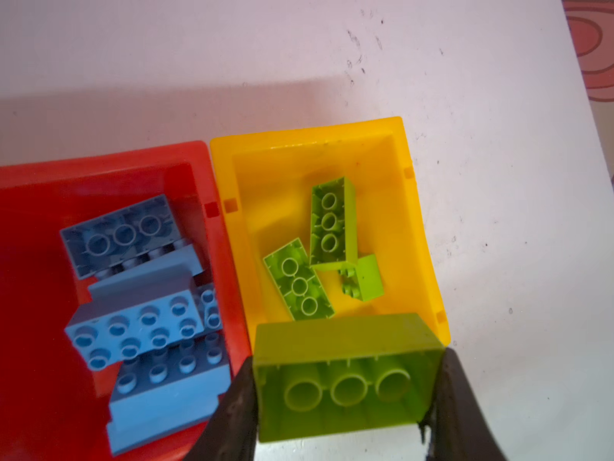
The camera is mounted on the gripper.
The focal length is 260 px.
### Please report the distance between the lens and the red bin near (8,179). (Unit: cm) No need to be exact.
~11 cm

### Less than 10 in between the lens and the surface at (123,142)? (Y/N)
Y

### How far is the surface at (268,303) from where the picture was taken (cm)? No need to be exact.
~21 cm

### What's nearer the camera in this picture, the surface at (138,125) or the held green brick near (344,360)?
the held green brick near (344,360)

